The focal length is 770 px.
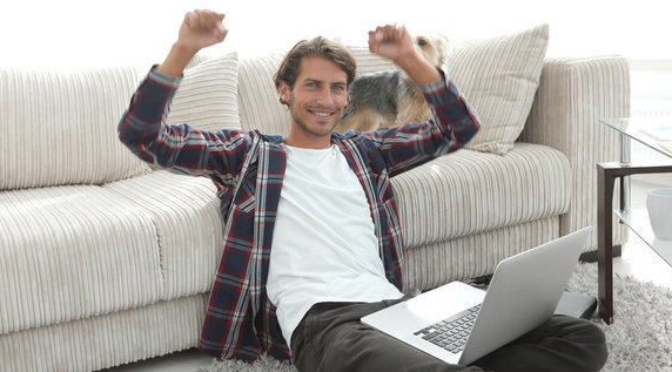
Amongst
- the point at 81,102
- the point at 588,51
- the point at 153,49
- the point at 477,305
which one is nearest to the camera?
the point at 477,305

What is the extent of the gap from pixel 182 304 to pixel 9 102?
79 centimetres

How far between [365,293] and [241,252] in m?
0.30

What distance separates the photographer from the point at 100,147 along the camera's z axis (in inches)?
87.1

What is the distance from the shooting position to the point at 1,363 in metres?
1.69

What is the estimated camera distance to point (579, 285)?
2.27 meters

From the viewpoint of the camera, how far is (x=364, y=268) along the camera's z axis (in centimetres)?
173

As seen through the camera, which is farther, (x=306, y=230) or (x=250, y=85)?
(x=250, y=85)

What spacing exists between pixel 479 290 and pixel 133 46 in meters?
1.88

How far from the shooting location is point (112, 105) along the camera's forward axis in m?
2.25

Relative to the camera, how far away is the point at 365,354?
143cm

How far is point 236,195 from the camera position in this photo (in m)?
1.76

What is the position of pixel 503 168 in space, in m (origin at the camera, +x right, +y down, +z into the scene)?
(0.49, -0.05, 2.26)

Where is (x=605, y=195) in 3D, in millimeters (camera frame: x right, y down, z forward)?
(706, 25, 2003)

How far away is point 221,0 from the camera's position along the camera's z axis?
320 centimetres

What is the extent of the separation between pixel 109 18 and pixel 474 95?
1.45 metres

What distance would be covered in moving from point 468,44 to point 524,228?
652mm

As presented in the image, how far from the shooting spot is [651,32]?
3744 millimetres

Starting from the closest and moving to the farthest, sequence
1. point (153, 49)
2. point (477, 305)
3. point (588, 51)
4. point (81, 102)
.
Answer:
point (477, 305) < point (81, 102) < point (153, 49) < point (588, 51)

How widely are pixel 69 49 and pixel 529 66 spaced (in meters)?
1.69

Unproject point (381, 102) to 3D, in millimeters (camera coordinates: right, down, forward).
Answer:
(140, -258, 2384)

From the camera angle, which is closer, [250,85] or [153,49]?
[250,85]

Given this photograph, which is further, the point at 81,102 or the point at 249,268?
the point at 81,102
